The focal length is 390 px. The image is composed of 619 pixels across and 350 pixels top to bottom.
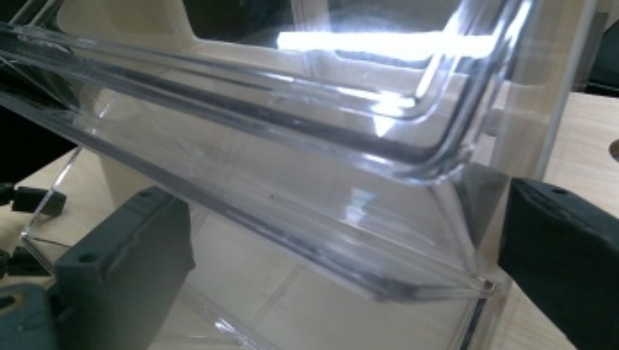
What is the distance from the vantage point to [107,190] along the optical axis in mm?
400

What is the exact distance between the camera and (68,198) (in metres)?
0.402

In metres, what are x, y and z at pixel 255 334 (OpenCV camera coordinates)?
(-0.035, 0.105, 0.252)

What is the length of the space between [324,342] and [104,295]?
20.0 centimetres

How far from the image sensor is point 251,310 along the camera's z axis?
0.874 feet

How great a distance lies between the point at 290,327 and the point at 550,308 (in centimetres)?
19.6

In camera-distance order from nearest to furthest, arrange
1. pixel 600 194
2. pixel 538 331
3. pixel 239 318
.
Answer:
pixel 538 331, pixel 239 318, pixel 600 194

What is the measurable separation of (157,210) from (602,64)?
3.519 feet

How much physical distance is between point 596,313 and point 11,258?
36.9 cm

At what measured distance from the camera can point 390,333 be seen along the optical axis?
0.238m

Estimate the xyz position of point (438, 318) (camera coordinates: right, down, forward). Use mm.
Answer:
(80, 90, 239)

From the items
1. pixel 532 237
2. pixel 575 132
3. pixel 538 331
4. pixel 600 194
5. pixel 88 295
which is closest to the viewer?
pixel 88 295

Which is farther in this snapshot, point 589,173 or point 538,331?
point 589,173

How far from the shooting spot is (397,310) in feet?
0.814

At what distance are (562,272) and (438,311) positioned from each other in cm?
18.2

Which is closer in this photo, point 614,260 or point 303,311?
point 614,260

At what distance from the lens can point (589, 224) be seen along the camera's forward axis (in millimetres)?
71

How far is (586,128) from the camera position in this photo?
0.352 meters

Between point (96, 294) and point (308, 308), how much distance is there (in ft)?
0.692

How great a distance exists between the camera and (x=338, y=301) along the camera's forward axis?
25.9 centimetres

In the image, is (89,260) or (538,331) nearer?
(89,260)

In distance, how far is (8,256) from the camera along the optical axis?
29.3 cm

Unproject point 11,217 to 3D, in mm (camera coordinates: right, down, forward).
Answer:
(-310, 44, 400)
